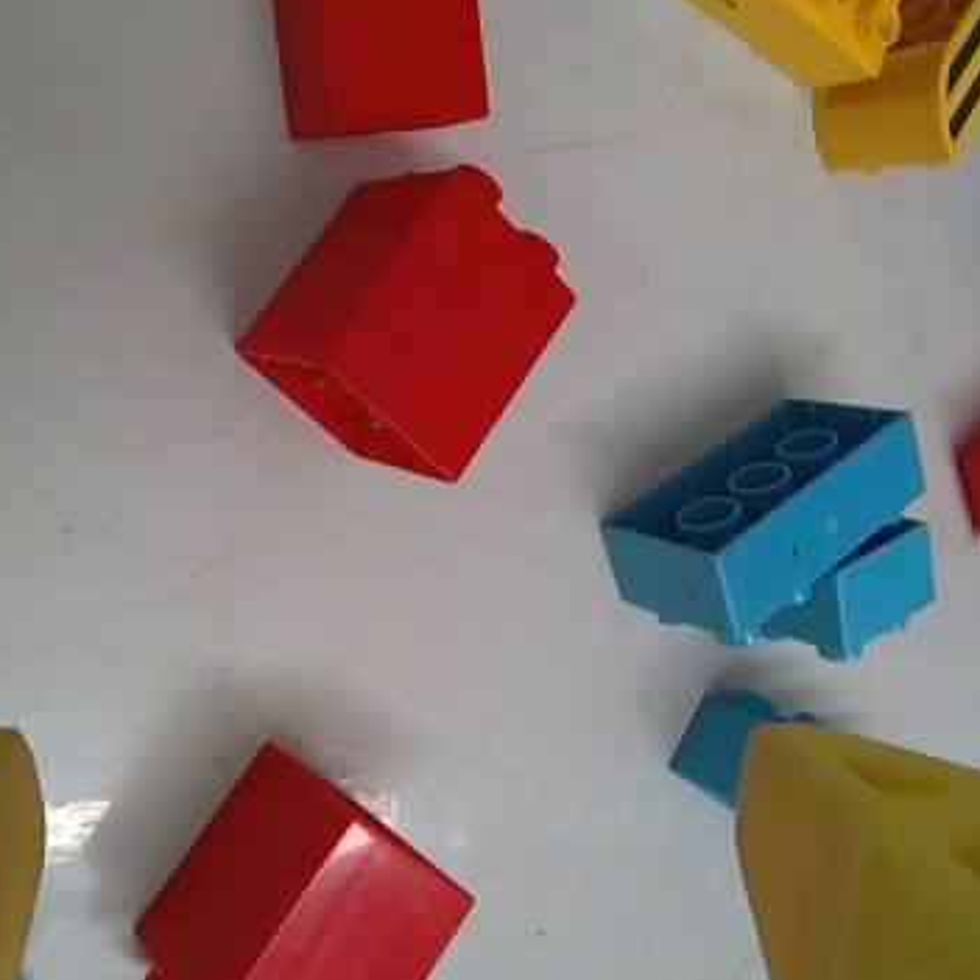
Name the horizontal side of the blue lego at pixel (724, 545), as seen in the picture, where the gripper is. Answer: left
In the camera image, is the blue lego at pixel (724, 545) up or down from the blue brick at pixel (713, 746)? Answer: up
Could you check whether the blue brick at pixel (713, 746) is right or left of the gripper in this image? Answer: right
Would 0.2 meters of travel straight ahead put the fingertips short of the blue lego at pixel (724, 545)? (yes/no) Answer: No
